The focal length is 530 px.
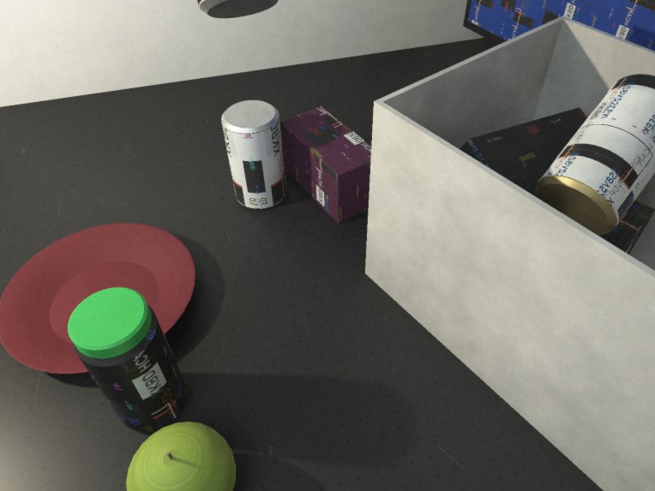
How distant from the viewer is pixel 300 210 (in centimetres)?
66.9

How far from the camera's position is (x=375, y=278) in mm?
581

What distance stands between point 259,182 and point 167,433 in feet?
1.058

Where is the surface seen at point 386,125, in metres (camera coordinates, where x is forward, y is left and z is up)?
(0.437, -0.049, 0.100)

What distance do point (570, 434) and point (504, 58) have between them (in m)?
0.348

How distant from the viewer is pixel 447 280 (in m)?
0.471

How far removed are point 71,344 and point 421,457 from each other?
1.167 feet

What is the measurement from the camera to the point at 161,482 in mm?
372

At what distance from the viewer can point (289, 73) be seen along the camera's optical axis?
0.908m

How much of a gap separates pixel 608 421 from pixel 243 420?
299mm

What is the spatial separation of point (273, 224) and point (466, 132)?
9.98 inches

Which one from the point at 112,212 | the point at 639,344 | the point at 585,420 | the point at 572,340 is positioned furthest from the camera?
the point at 112,212

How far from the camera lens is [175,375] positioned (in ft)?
1.495

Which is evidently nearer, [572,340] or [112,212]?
[572,340]

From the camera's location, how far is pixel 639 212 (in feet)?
1.704

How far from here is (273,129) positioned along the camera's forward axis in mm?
598

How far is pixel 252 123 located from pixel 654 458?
47.7 centimetres

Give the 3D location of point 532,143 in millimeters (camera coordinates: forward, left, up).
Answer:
(481, -188, 94)

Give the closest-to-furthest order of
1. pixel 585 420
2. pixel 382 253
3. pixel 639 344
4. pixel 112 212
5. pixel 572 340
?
pixel 639 344 → pixel 572 340 → pixel 585 420 → pixel 382 253 → pixel 112 212

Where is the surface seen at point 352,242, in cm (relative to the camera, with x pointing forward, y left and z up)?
(62.8, -3.0, 0.3)

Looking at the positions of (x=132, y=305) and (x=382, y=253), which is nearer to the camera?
(x=132, y=305)

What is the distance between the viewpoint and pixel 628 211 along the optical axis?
0.521m
